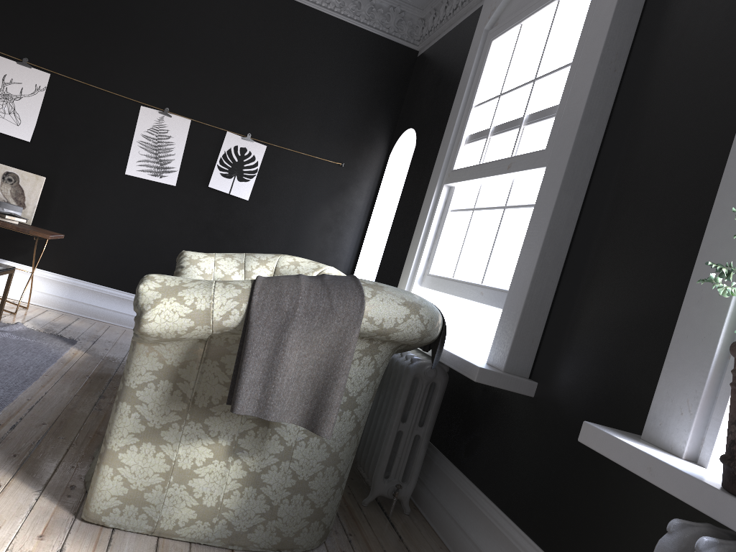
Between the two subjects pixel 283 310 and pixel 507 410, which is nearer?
pixel 283 310

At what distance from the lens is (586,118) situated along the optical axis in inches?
112

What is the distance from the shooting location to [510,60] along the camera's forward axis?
3.93 m

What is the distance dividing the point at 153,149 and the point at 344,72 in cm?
203

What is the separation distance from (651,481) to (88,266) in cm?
555

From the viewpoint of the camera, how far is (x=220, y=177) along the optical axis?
621 cm

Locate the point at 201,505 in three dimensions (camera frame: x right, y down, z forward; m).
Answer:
(-0.62, 0.80, 2.36)

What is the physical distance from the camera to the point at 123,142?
5980 mm

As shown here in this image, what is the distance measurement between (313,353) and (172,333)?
1.56 feet

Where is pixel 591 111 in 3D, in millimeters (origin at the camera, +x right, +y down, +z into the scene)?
(994, -792, 2839)

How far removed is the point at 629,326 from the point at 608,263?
330mm

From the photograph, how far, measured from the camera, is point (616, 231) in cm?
259

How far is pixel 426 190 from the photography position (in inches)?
200

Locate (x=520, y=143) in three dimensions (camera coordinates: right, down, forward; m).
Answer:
(0.83, -0.79, 3.48)

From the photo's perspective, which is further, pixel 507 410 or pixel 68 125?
pixel 68 125

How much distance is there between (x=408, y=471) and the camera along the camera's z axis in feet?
11.2

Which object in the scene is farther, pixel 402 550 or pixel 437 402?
pixel 437 402

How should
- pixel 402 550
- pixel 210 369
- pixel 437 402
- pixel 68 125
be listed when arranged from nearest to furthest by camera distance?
1. pixel 210 369
2. pixel 402 550
3. pixel 437 402
4. pixel 68 125

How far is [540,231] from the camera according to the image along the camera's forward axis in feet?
9.49

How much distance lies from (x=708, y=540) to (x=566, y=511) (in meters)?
1.06

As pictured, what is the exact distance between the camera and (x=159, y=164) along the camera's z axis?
19.9ft

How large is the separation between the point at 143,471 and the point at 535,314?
1.75m

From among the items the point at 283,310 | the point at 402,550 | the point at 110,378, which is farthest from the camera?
the point at 110,378
